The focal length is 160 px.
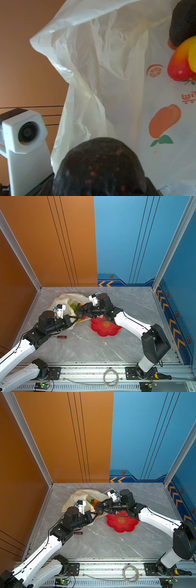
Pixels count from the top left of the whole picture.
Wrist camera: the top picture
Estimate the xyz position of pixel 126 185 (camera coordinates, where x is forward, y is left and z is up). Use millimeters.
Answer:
(70, -13, -35)

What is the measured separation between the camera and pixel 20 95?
22.82 inches

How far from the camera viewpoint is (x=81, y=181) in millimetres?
70

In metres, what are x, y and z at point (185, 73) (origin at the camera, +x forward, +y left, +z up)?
(0.269, -0.149, 0.038)

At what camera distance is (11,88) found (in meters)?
0.564

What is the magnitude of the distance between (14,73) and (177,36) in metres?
0.501

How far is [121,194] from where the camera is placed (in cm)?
6.8

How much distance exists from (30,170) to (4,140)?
0.127 ft

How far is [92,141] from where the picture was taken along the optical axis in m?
0.086

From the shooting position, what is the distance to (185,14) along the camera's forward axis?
0.273m

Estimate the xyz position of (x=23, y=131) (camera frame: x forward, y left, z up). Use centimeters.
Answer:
(15.3, 6.9, -2.9)

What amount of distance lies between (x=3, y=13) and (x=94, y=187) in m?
0.579

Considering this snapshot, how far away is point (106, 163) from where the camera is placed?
0.074m

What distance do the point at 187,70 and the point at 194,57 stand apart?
41 millimetres

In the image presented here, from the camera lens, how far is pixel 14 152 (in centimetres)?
15.2

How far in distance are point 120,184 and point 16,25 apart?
57.1 centimetres

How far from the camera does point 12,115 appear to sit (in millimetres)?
171
